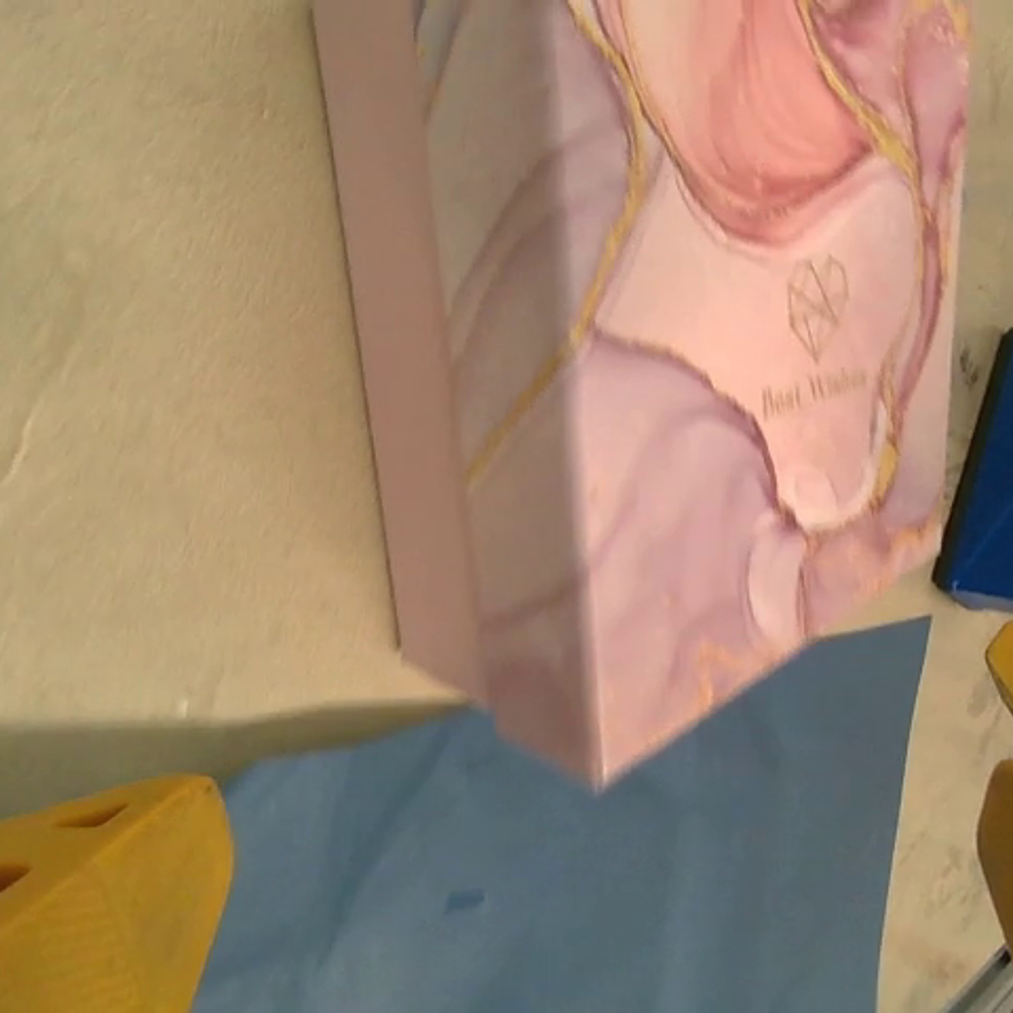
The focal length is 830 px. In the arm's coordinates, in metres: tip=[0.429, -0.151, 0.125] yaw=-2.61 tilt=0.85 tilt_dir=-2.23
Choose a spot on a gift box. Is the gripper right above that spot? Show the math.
Gift box: pixel (651, 231)
Where the gripper would land: (210, 604)
Offset right in the picture ≈ 0.047 m
Offset up in the picture ≈ 0.071 m
Picture right, in the arm's axes = (cos(yaw), sin(yaw)) = (cos(-2.61), sin(-2.61)) = (-0.862, -0.507)
Picture up, in the arm's axes = (-sin(yaw), cos(yaw)) = (0.507, -0.862)
Move = offset right · picture right + offset up · picture up = 0.047 · (-0.862, -0.507) + 0.071 · (0.507, -0.862) = (-0.005, -0.085) m
New position = tip + move = (0.429, -0.151) + (-0.005, -0.085) = (0.424, -0.236) m
Length of the move = √((-0.005)² + (-0.085)²) = 0.085 m
Lined up (within 0.02 m)? 0.085 ≥ 0.02, so no
